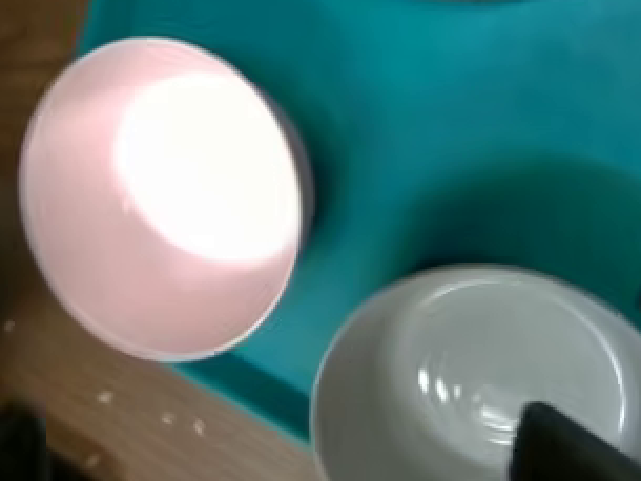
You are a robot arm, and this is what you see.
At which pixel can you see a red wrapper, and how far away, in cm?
I can't tell, because I don't see any red wrapper.
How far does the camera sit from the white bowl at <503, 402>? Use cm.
I'd say 26.7 centimetres.
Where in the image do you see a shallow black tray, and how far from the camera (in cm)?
I can't find the shallow black tray in this picture.
